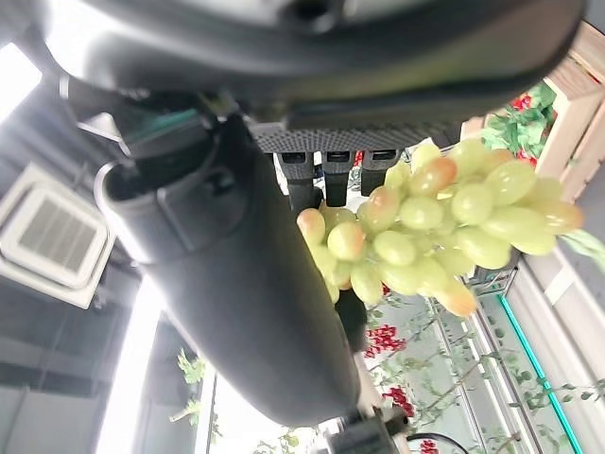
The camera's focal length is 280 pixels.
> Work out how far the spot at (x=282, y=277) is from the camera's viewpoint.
0.067 m
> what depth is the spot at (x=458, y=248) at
0.155 m
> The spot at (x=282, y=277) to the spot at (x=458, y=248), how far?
0.126 m
